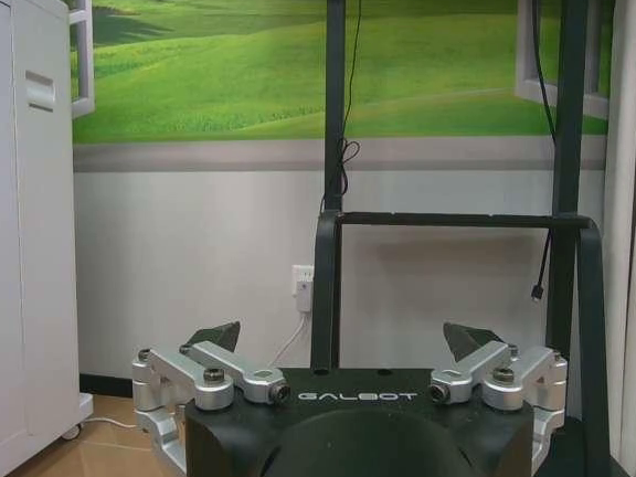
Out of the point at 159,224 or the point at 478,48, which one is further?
the point at 159,224

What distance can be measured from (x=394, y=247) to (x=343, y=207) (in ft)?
0.56

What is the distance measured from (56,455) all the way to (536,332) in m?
1.21

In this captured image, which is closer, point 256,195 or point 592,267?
point 592,267

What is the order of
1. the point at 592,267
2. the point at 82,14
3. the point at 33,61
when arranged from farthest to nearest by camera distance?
the point at 82,14 > the point at 33,61 > the point at 592,267

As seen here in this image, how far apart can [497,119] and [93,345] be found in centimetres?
133.6

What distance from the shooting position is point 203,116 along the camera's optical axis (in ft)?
3.96

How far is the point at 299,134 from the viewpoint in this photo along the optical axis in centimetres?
115.7

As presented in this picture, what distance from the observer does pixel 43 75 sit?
924 mm

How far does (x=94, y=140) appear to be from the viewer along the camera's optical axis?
1276 mm

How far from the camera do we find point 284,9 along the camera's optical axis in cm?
113.4

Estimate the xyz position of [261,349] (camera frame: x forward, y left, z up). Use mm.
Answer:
(1237, 162, -317)

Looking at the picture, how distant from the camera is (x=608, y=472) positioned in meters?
0.78

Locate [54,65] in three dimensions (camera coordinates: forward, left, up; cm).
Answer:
(95.5, 58.8, 38.7)

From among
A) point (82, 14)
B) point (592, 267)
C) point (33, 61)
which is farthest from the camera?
point (82, 14)

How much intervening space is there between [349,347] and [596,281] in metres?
0.62

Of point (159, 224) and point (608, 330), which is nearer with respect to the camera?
point (608, 330)

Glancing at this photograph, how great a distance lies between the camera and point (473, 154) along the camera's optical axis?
107.8 centimetres

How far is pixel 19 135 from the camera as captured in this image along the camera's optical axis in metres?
0.87

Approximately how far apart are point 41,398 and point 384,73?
1113 mm

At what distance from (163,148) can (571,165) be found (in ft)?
3.43

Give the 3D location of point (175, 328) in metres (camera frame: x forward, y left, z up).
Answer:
(1.286, 0.424, -0.267)

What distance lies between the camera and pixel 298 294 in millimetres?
1169
